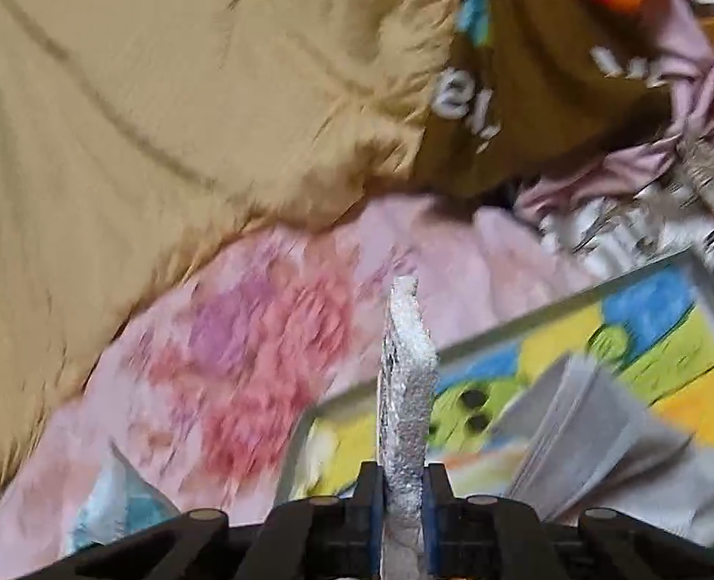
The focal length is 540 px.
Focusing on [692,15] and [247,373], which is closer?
[692,15]

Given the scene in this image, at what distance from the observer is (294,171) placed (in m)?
0.67

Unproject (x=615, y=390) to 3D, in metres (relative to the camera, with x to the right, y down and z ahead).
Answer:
(0.103, 0.039, 0.198)

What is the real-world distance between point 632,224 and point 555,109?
0.409 ft

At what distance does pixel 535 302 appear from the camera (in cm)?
45.2

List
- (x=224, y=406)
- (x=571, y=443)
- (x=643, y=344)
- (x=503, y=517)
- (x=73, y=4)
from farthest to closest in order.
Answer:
(x=73, y=4)
(x=224, y=406)
(x=643, y=344)
(x=571, y=443)
(x=503, y=517)

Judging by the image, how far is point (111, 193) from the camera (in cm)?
83.4

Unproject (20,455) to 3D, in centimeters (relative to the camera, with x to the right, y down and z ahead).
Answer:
(-50.3, 22.7, 66.6)

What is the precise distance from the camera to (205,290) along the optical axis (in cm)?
71.9

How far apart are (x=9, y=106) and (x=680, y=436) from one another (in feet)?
3.68

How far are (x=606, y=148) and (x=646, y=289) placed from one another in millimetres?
154

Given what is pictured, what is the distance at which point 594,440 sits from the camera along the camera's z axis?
7.92 inches

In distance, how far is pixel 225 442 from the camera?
56.1 centimetres

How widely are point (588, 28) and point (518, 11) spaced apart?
0.07 m

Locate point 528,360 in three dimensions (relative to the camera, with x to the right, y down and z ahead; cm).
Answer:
(12.5, 5.1, 38.2)

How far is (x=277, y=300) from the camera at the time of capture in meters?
0.67

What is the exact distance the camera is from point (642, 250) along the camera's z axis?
0.40 metres

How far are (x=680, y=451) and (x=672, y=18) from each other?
38.1 centimetres

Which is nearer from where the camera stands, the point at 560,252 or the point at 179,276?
the point at 560,252

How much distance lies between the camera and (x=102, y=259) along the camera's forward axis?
786 millimetres

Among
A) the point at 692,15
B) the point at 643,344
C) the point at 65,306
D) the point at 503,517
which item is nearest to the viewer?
the point at 503,517

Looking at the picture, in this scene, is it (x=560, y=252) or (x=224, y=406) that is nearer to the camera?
(x=560, y=252)

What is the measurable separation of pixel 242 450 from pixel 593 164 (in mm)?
449
